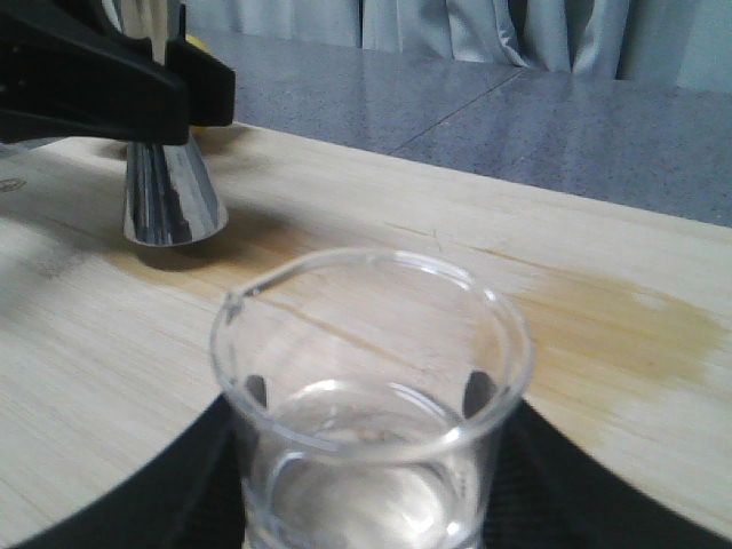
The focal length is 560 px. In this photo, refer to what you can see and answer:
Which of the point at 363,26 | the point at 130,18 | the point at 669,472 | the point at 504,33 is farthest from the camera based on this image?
the point at 363,26

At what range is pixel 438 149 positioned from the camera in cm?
38.0

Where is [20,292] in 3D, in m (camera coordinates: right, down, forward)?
(-0.127, 0.011, 0.205)

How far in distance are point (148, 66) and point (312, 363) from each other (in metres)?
0.106

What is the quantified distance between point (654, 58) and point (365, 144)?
331 millimetres

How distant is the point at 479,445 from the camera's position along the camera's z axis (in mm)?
105

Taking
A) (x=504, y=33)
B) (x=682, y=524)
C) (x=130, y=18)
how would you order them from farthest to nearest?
(x=504, y=33) > (x=130, y=18) > (x=682, y=524)

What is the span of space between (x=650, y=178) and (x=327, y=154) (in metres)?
0.191

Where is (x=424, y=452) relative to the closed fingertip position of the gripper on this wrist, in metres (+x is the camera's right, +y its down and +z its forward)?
(0.011, 0.007, -0.001)

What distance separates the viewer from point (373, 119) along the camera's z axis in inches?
17.20

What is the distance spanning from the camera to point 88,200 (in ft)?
0.886

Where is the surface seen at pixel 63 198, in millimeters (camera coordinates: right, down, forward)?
(-148, -31, 272)

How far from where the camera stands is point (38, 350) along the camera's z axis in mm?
177

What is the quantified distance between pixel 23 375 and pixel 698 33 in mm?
579

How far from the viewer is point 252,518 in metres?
0.105

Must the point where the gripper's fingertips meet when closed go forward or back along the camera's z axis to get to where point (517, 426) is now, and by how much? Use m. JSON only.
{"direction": "back", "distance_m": 0.026}

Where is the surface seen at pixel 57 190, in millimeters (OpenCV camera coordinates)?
(-155, -36, 280)

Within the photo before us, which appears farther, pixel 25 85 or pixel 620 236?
pixel 620 236

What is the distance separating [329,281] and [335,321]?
2.3 cm

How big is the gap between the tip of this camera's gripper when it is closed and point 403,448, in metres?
0.010

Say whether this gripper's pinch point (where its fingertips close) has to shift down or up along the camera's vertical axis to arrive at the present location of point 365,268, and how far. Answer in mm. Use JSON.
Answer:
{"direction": "up", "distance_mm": 30}

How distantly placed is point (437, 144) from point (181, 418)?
0.282 metres

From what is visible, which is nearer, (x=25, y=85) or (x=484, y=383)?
(x=484, y=383)

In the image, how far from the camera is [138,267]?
0.717ft

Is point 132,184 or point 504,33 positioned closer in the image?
point 132,184

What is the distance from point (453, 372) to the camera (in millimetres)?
161

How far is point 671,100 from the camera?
47.4cm
